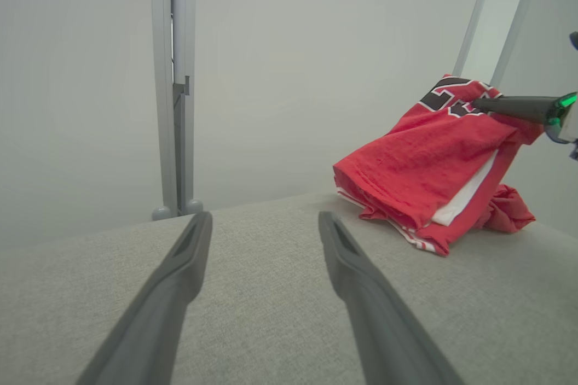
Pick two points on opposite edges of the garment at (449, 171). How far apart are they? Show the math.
Physical span ≈ 19.1 cm
Edges: (404, 115), (497, 230)
Span in the image = sqrt((497 - 404)^2 + (230 - 115)^2) = 148 px
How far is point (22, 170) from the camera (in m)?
0.400
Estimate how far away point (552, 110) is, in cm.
23.5
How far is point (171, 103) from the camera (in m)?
0.498
